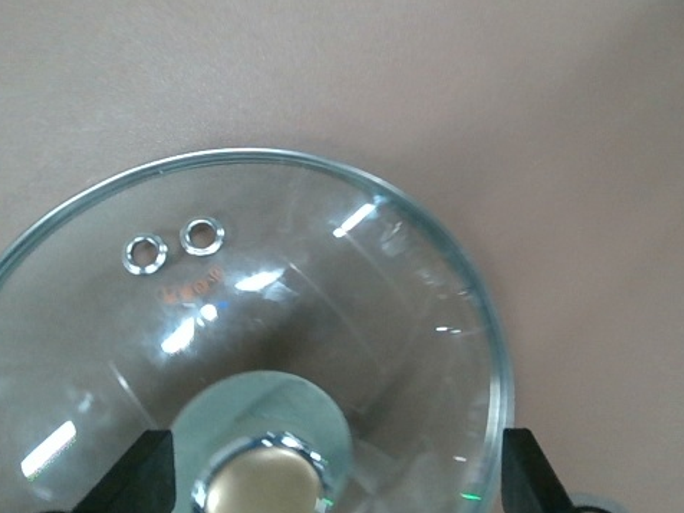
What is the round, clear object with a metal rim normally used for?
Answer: Covering a pot or pan
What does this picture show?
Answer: A transparent glass lid with a metal rim and a central knob lies on a plain brownish surface, with two dark gripper tips at the bottom edge.
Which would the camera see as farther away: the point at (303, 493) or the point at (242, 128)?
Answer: the point at (242, 128)
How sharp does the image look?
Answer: The image is somewhat soft and hazy, without crisp detail.
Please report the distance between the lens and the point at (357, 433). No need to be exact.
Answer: 258 millimetres
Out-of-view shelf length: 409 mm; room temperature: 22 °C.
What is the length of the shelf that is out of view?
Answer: 409 mm
